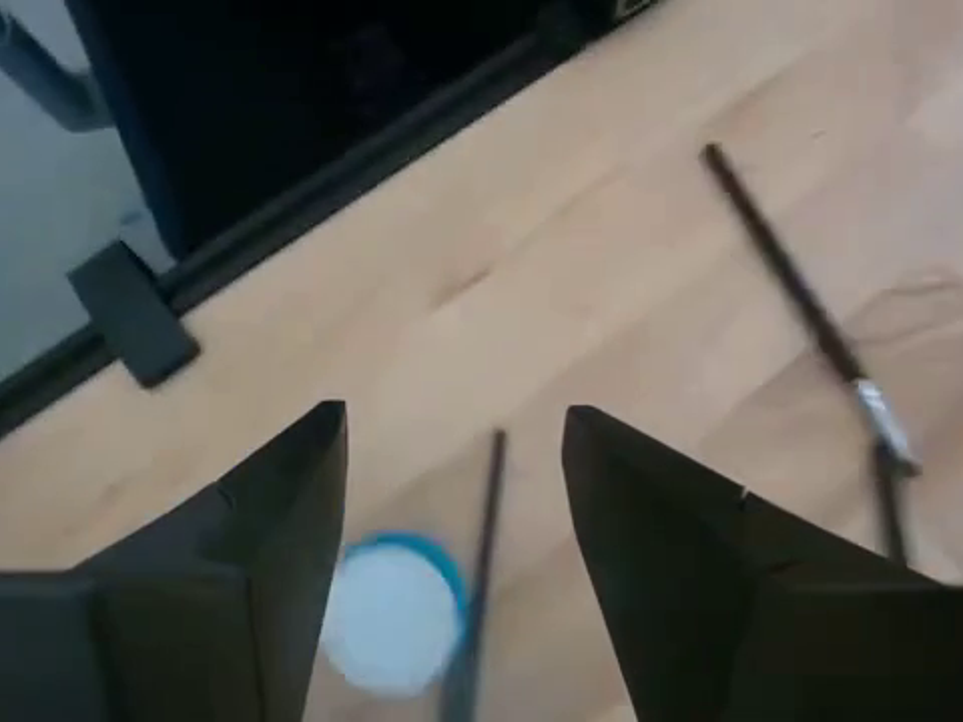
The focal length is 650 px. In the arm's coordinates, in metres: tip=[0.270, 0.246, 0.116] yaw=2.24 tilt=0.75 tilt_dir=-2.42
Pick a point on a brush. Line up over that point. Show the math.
Brush: at (486, 542)
Spot straight below the gripper: (453, 553)
Gap right in the picture ≈ 0.011 m
Gap up in the picture ≈ 0.004 m
Picture right, in the arm's axes = (cos(yaw), sin(yaw)) = (cos(2.24), sin(2.24)) = (-0.620, 0.784)
Picture up, in the arm's axes = (-sin(yaw), cos(yaw)) = (-0.784, -0.620)
Move = gap right · picture right + gap up · picture up = 0.011 · (-0.620, 0.784) + 0.004 · (-0.784, -0.620) = (-0.010, 0.006) m
New position = tip + move = (0.270, 0.246) + (-0.010, 0.006) = (0.260, 0.252) m
Distance to move = √((-0.010)² + 0.006²) = 0.012 m
Lined up already (within 0.02 m)? 0.012 < 0.02, so yes
